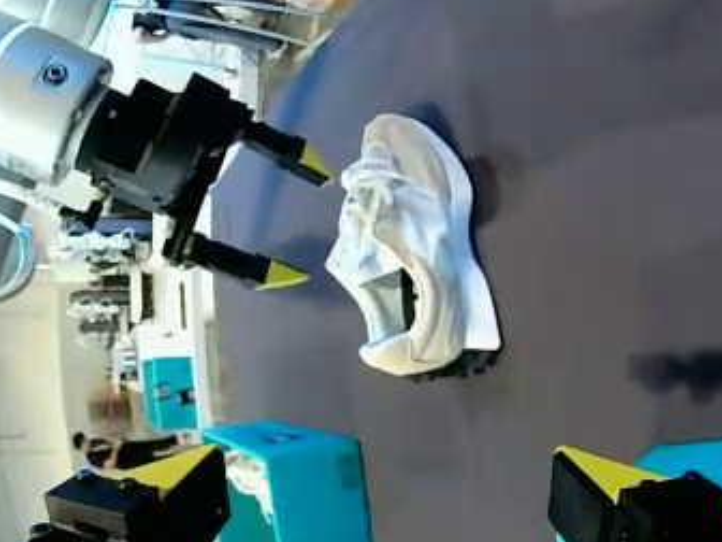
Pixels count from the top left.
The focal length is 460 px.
Where along the depth axis is the white shoe @ (415, 265), counting from the camera, in mm?
Answer:
382 millimeters
Quick one: is the white shoe @ (415, 265) under 200 millimeters wide?
Answer:
yes
